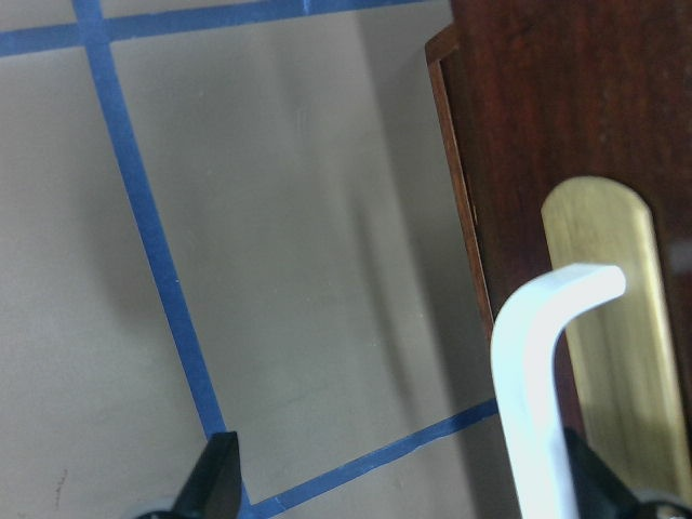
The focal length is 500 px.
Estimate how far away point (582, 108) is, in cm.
13.4
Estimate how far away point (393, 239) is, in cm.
27.5
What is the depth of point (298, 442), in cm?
26.2
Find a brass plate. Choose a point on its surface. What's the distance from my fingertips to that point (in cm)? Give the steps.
Where the fingertips would meet: at (387, 441), depth ≈ 16.0 cm
Brass plate: at (597, 222), depth ≈ 13.3 cm
Ahead = object depth − fingertip depth = 13.3 − 16.0 = -2.7 cm
Right of the fingertips ≈ 5.3 cm
Down from the fingertips ≈ -6.8 cm
Straight-line distance = √(ahead² + right² + down²) = √((-2.7)² + 5.3² + (-6.8)²) = 9.0 cm
